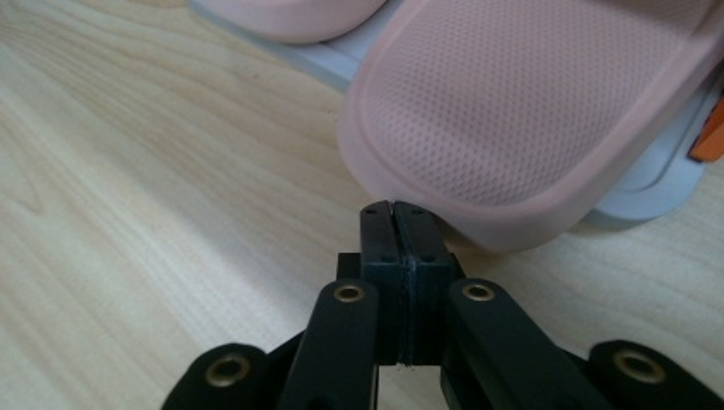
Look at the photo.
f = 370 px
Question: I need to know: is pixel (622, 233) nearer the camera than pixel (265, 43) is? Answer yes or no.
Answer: yes

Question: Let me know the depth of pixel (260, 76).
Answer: about 17.0 cm

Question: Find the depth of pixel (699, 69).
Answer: about 11.7 cm

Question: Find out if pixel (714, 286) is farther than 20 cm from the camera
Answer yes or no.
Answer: no

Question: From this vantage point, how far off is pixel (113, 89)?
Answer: about 18.0 cm

